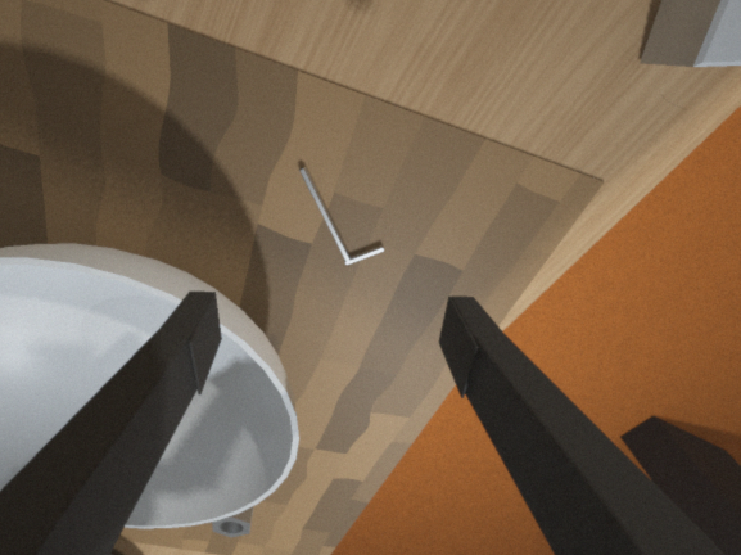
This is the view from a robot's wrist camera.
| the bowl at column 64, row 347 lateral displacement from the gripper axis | 16.3 cm left. |
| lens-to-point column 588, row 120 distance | 16.1 cm. |
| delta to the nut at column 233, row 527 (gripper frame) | 8.5 cm left / 29.6 cm down / 8.6 cm forward. |
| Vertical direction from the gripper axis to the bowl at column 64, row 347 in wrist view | Down. |
